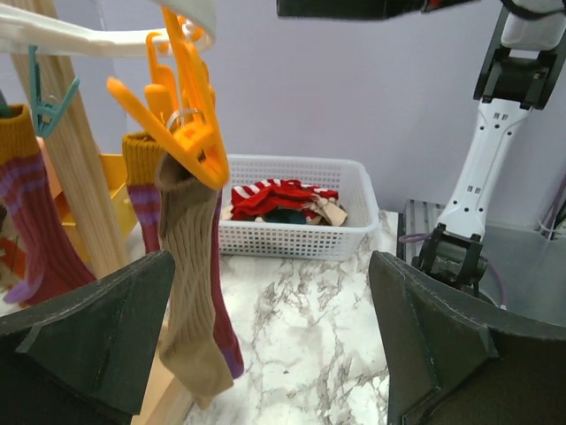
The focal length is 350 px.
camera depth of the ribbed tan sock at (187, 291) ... 23.5 cm.
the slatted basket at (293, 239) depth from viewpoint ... 61.4 cm.
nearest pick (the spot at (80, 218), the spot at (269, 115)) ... The spot at (80, 218).
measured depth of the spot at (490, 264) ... 66.1 cm.
